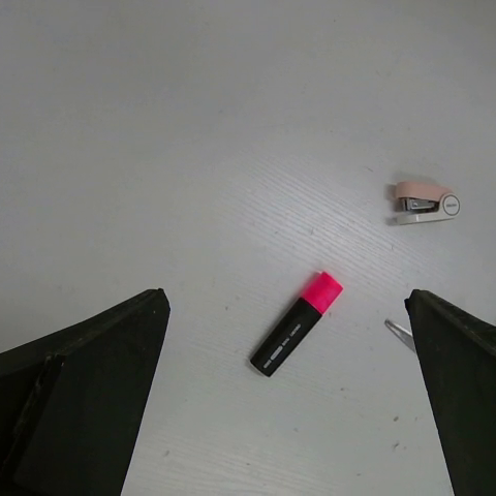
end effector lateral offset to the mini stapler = right 12.8 cm
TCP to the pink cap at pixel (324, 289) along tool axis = 12.4 cm
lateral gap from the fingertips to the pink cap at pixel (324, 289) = right 2.6 cm
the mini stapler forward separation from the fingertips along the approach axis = 20.9 cm
